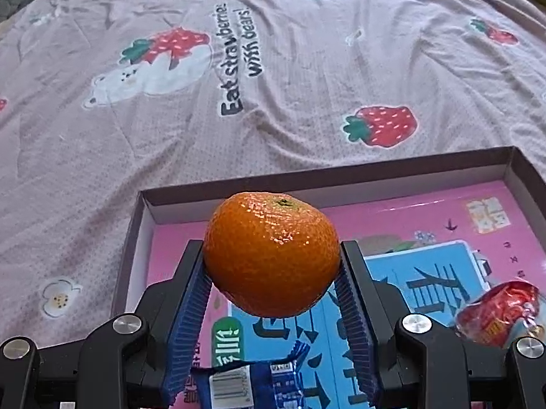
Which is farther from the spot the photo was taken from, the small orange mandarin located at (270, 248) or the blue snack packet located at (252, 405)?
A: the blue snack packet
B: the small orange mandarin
A
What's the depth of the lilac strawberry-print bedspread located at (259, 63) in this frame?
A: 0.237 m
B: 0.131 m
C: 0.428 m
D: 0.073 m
C
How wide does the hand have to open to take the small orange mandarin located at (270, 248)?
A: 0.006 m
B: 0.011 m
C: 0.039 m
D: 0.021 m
C
